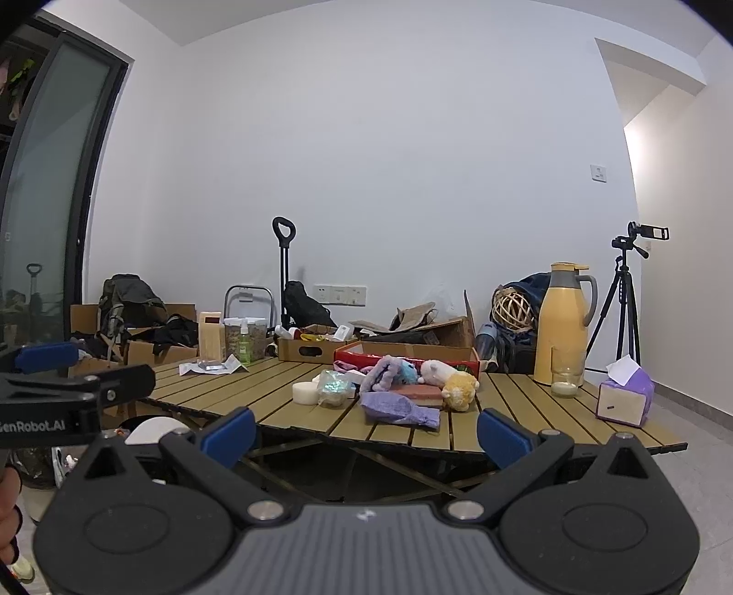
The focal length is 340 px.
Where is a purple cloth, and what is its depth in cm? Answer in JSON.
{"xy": [390, 408], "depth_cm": 52.1}
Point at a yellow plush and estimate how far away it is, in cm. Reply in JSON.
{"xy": [459, 391], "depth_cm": 57.0}
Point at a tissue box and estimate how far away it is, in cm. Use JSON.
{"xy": [627, 403], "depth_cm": 45.4}
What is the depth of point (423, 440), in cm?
45.8
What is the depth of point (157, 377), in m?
0.702
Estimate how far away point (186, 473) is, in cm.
6.6
